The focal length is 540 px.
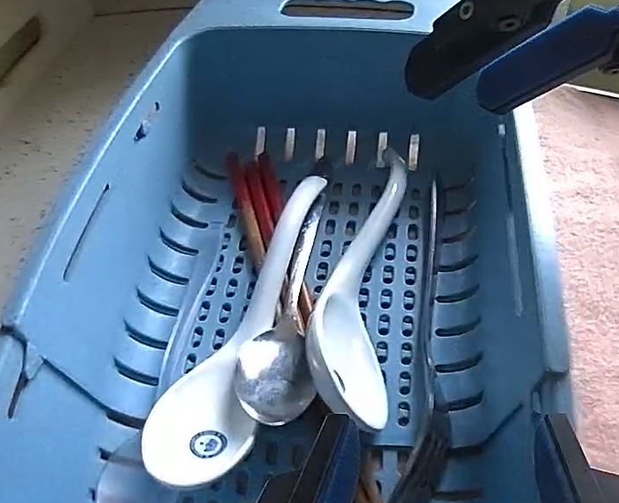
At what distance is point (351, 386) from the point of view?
194 millimetres

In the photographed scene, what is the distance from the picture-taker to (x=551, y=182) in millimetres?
255

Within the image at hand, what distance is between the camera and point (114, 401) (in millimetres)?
210

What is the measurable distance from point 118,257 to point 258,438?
9.5cm

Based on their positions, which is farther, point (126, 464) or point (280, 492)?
point (126, 464)

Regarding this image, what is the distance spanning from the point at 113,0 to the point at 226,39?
0.894 feet

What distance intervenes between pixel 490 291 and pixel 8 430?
18.4 cm

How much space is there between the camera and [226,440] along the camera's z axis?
7.42 inches

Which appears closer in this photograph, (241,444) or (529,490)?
(529,490)

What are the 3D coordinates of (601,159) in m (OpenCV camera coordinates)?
(0.159, -0.054, 0.264)

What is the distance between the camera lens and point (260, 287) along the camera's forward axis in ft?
0.758

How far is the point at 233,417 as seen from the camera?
0.643 ft

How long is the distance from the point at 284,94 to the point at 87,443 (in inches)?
7.82

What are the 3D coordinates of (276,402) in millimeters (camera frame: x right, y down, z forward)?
(-14, 56, 196)

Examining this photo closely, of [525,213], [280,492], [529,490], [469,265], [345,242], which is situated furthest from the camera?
[345,242]

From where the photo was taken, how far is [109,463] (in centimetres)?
19.9

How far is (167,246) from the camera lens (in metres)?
0.262

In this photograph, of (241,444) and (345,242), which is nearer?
(241,444)

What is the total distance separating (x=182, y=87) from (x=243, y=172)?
0.058 meters

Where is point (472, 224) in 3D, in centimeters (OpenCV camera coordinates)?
(7.8, -1.4, 25.2)

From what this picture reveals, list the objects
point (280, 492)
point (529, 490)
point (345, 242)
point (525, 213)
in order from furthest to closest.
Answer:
1. point (345, 242)
2. point (525, 213)
3. point (529, 490)
4. point (280, 492)

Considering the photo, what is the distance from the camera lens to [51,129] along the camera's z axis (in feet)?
1.170

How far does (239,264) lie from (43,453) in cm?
13.1
